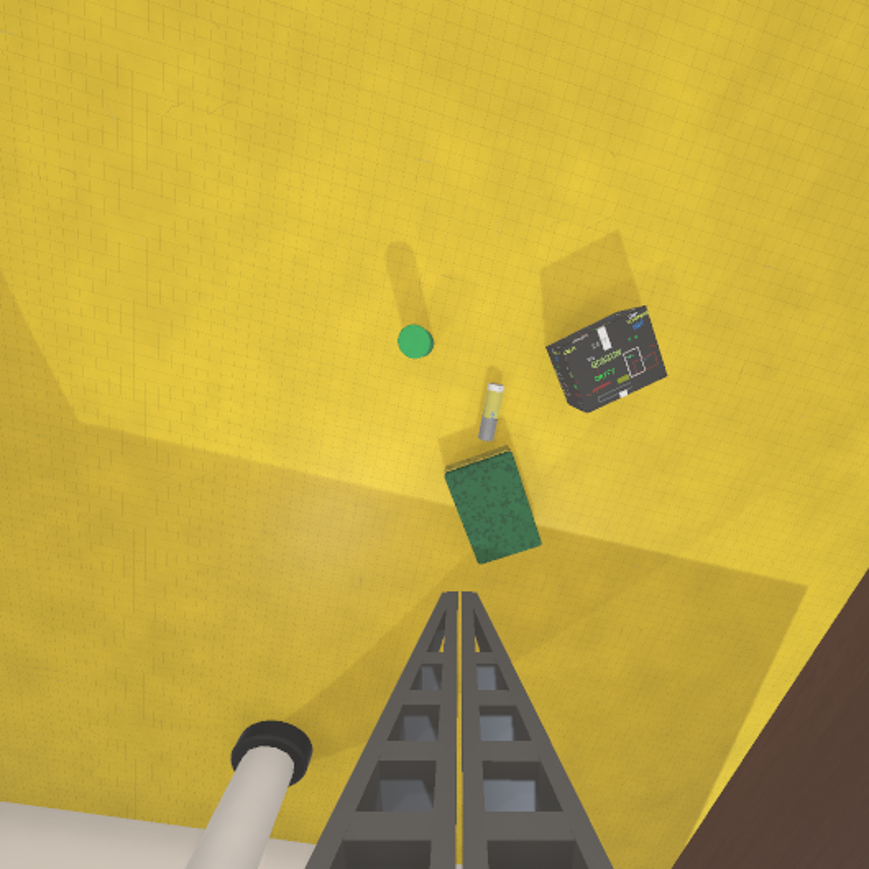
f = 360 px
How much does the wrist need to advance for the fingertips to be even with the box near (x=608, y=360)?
192 millimeters.
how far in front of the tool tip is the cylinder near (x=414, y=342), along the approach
186 millimeters.
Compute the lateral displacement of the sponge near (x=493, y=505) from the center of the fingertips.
Right 31 millimeters.
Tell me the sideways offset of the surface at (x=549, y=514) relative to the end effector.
Right 89 millimeters.
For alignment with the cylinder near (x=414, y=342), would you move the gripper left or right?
Left.
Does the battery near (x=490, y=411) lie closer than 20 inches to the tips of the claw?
Yes.
